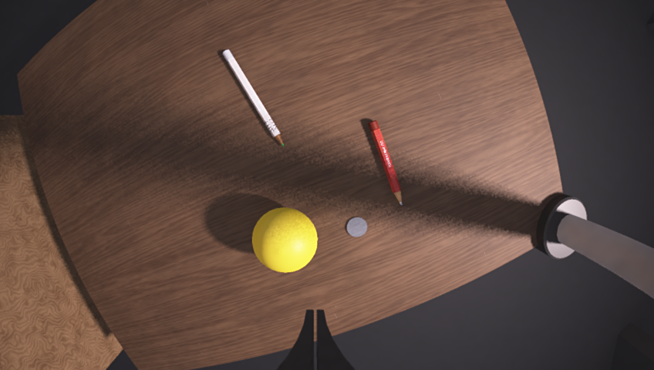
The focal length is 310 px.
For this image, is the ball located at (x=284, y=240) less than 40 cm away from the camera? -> Yes.
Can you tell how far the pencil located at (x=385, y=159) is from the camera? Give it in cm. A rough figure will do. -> 32
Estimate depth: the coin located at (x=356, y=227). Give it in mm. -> 342
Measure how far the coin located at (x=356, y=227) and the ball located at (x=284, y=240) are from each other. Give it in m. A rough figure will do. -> 0.10
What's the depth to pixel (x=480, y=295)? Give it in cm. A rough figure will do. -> 114
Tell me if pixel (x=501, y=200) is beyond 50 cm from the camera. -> No.
